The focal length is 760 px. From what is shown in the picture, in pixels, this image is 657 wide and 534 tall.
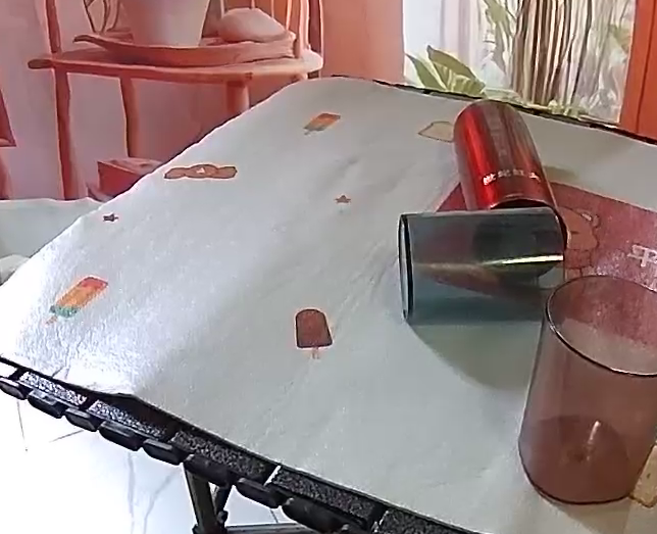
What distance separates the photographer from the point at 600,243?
0.540 metres

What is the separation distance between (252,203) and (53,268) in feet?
0.522

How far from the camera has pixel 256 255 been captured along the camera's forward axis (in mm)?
530

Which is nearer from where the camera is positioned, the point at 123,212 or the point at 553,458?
the point at 553,458

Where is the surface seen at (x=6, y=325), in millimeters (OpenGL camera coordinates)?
(-216, -32, -481)

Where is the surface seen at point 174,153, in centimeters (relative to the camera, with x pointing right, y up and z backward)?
(-23.3, 17.9, -115.4)

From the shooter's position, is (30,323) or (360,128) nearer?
(30,323)

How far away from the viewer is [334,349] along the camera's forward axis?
0.443 meters

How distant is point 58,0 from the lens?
3.444 feet

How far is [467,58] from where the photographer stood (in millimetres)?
940

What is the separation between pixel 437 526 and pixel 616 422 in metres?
0.098

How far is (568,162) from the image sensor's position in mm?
653

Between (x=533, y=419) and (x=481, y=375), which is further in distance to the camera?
(x=481, y=375)

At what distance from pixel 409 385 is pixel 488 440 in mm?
57

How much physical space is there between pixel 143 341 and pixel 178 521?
58.3 cm

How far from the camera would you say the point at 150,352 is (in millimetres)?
448

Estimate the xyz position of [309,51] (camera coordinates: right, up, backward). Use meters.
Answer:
(-0.025, 0.293, -1.003)

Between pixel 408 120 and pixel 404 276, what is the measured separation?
322 millimetres

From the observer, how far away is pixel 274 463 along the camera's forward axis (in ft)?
1.230

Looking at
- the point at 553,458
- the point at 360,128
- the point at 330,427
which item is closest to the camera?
the point at 553,458

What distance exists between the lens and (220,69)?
1.043 m

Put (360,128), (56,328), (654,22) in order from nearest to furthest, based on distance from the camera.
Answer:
(56,328) < (360,128) < (654,22)

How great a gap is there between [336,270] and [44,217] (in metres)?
0.961
